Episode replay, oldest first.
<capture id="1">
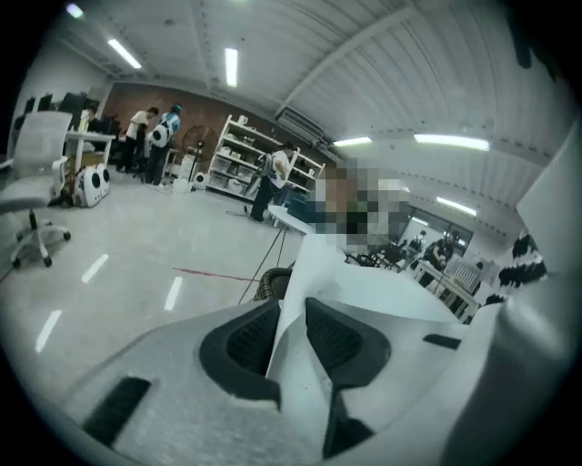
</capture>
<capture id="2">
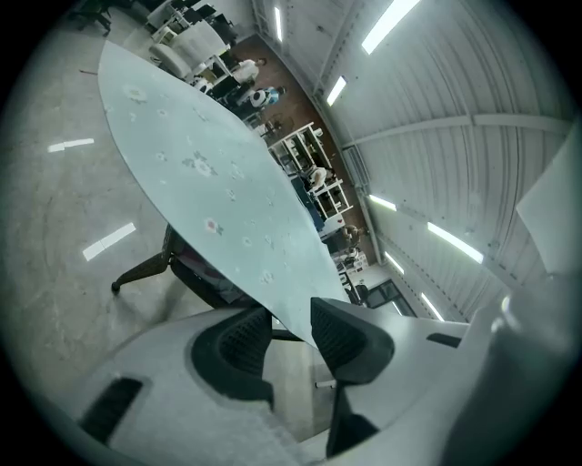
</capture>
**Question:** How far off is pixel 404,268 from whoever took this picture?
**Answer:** I'd estimate 4.11 meters.

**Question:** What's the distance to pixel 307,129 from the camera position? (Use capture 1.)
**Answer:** The depth is 3.32 meters.

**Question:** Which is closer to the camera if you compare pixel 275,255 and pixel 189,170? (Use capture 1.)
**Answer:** It looks like pixel 275,255 is nearer.

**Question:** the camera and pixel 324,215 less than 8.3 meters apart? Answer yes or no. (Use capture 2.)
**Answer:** yes

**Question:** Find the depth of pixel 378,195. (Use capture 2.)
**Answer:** Approximately 4.02 meters.

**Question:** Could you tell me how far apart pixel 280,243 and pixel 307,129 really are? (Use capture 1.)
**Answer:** I get 3.33 meters.

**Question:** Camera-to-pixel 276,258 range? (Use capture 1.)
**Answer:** 1.67 meters from the camera.

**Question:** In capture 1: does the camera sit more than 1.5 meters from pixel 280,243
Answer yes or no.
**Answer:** yes

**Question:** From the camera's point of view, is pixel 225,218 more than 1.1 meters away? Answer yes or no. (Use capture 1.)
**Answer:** yes

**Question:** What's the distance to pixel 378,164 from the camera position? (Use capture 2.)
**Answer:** That's 3.08 meters.

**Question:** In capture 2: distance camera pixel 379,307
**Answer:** Roughly 4.74 meters from the viewpoint.

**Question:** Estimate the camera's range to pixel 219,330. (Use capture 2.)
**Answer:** Approximately 0.07 meters.

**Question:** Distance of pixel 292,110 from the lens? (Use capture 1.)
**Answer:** It's 2.84 meters away.

